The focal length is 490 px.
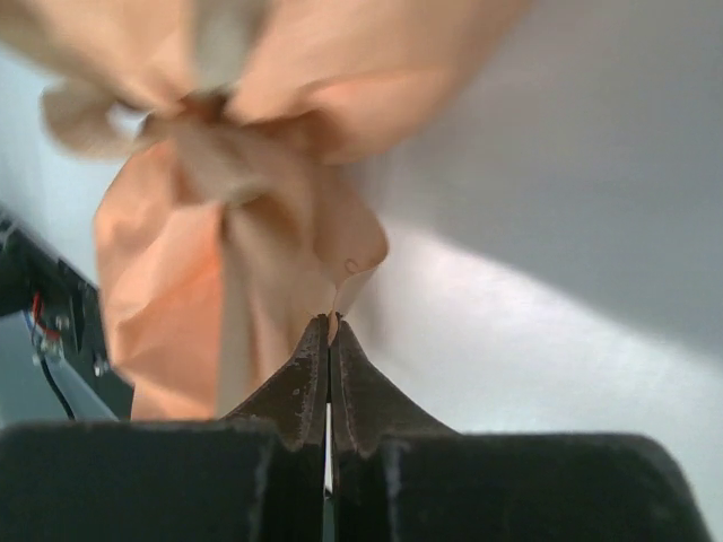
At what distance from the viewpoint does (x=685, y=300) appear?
138 mm

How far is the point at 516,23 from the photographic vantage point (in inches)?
5.64

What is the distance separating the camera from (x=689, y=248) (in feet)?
0.438

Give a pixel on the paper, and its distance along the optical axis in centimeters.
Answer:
(163, 304), 15.9 centimeters

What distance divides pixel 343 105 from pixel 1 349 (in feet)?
2.425

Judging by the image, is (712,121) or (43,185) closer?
(712,121)

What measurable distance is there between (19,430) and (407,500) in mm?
26

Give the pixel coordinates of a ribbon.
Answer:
(231, 171)

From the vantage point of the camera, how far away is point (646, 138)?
132 millimetres

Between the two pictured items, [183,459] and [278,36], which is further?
[278,36]

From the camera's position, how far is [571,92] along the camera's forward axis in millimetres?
140

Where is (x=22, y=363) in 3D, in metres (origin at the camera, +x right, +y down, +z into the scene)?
(-0.438, 0.119, 0.599)

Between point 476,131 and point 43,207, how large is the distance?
40.4 cm

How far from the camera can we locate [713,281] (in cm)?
13.3

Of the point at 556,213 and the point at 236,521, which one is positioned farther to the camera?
the point at 556,213

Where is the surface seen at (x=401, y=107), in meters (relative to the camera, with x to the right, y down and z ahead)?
(0.010, -0.043, 0.128)

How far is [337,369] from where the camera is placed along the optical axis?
0.331 ft

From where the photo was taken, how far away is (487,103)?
155mm

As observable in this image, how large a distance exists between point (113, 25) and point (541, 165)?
0.126 meters
